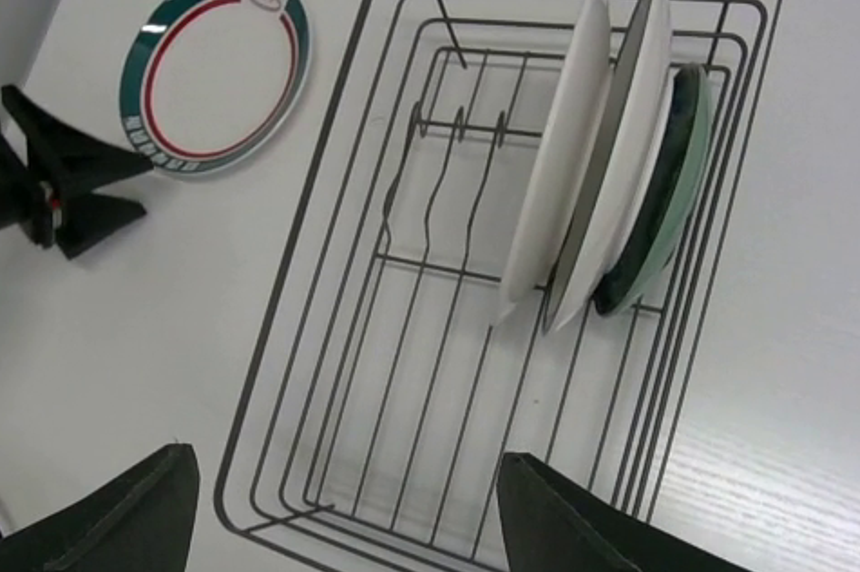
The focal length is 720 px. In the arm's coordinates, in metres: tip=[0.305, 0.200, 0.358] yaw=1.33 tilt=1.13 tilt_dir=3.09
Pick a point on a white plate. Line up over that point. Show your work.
White plate: at (621, 154)
Going straight down, the gripper lands at: (557, 513)
Error right in the image ≈ 0.063 m
Error up in the image ≈ 0.160 m
Image right, in the arm's axes = (cos(yaw), sin(yaw)) = (cos(1.33), sin(1.33)) = (0.238, 0.971)
Image up, in the arm's axes = (-sin(yaw), cos(yaw)) = (-0.971, 0.238)
Move = error right × image right + error up × image up = 0.063 × (0.238, 0.971) + 0.160 × (-0.971, 0.238) = (-0.140, 0.099) m
Goal = tip + move = (0.305, 0.200) + (-0.140, 0.099) = (0.165, 0.299) m
Length of the move = √((-0.140)² + 0.099²) = 0.171 m
Already lined up (within 0.02 m)? 0.171 ≥ 0.02, so no
